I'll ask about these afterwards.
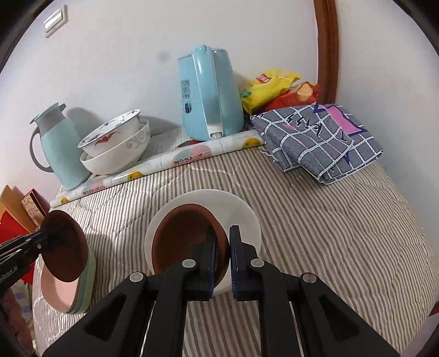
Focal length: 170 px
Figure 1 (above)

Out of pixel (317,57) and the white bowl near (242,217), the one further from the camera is pixel (317,57).
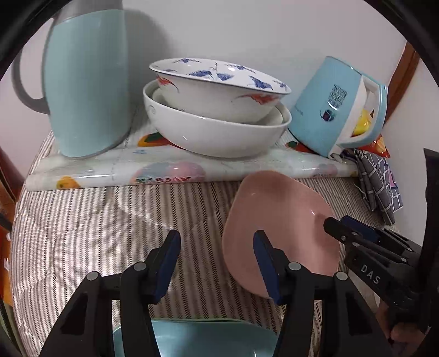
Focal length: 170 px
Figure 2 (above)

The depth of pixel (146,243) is 145 mm.
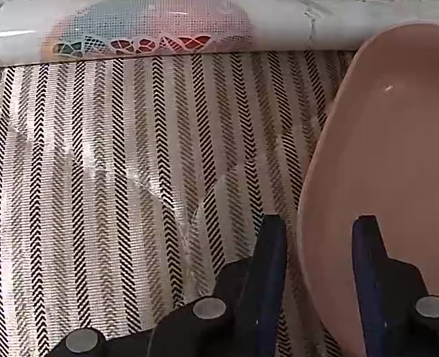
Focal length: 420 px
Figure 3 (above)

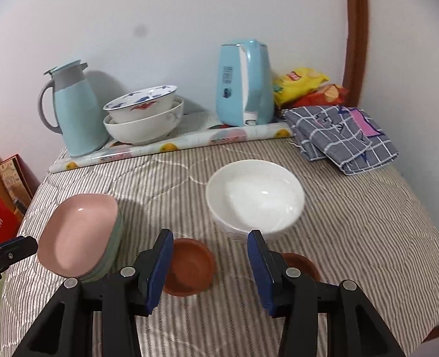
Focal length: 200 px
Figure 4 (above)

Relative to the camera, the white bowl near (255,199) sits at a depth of 280 mm.
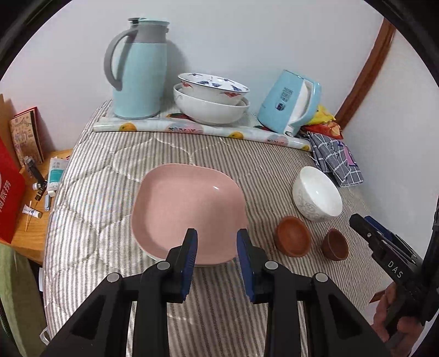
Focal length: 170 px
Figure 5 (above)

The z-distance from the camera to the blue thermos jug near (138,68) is 248 mm.
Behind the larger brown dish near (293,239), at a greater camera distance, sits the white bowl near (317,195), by 71 mm.
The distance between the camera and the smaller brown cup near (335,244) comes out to 273 mm.
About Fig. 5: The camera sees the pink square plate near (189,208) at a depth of 237 mm.
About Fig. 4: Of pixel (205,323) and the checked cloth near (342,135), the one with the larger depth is the checked cloth near (342,135).
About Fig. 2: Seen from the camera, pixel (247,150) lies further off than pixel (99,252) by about 54 mm.
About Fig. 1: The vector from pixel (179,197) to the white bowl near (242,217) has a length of 77 mm.
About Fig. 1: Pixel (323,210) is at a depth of 225 mm.
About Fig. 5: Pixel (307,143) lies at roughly 462 mm from the camera.
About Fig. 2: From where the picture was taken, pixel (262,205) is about 191 mm away.
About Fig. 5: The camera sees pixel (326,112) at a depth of 496 mm.
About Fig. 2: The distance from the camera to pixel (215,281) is 141 mm.
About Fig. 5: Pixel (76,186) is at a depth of 209 mm.
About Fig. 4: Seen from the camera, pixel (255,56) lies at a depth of 313 mm.
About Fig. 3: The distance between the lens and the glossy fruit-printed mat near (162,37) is 146 mm.
